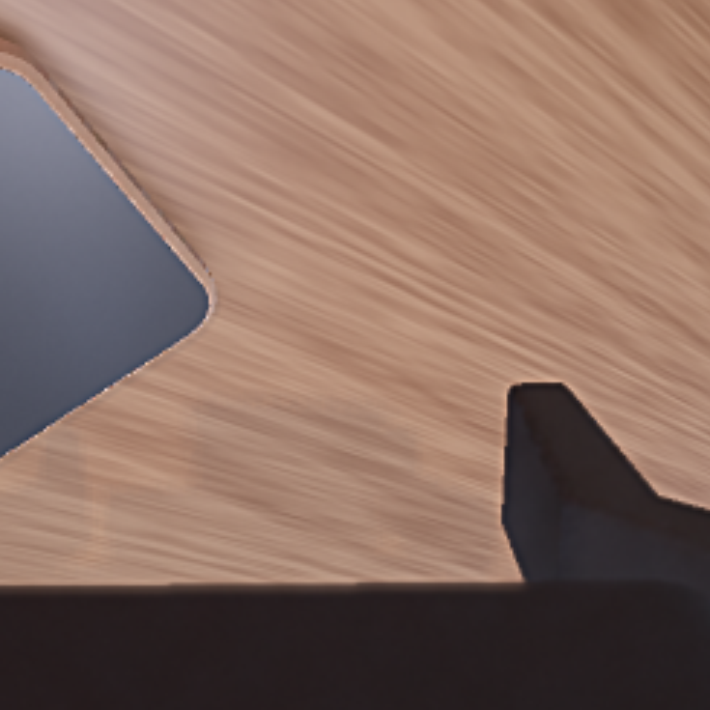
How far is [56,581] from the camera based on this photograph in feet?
0.858

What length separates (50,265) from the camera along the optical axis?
188 millimetres

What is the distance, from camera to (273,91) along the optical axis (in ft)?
0.627

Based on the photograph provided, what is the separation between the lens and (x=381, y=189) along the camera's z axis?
0.217 m

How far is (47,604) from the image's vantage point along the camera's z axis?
0.042 meters

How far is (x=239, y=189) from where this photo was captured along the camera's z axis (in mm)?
203
